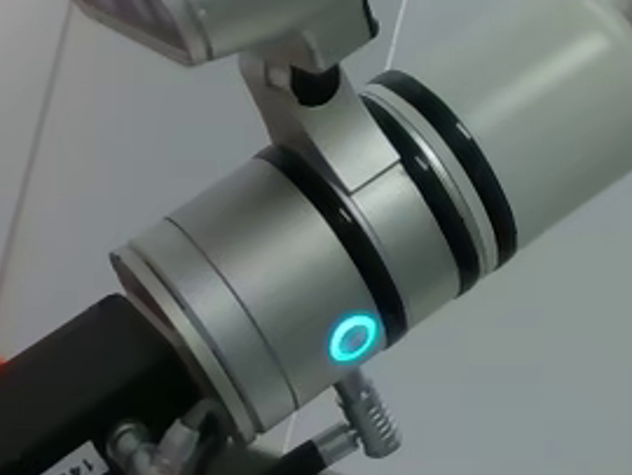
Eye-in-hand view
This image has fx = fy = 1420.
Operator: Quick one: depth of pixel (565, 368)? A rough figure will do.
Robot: 0.97 meters
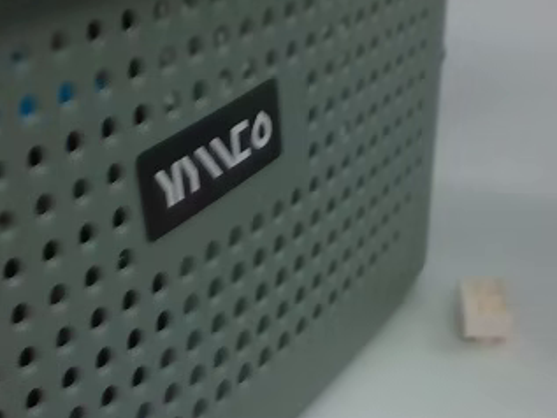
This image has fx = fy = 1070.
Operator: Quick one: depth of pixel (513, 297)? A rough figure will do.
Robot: 0.41 meters
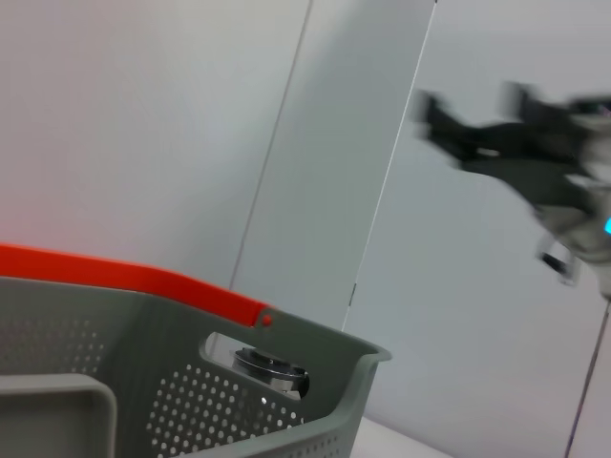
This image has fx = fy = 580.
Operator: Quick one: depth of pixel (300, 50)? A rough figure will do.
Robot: 0.72 meters
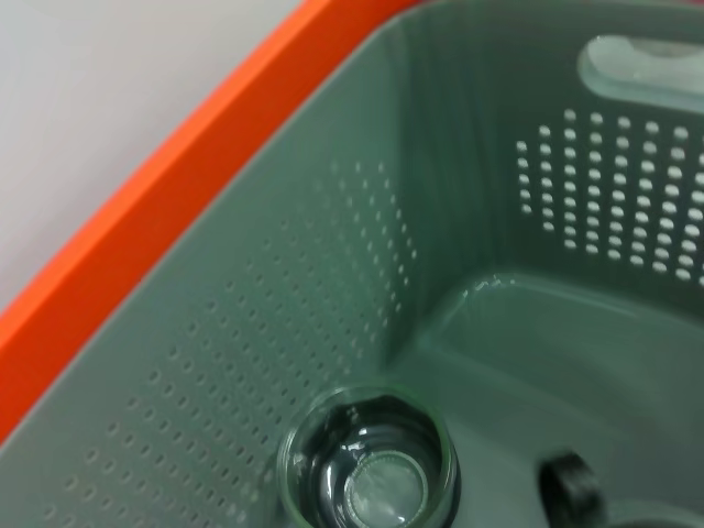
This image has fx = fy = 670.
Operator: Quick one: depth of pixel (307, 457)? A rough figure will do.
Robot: 0.31 meters
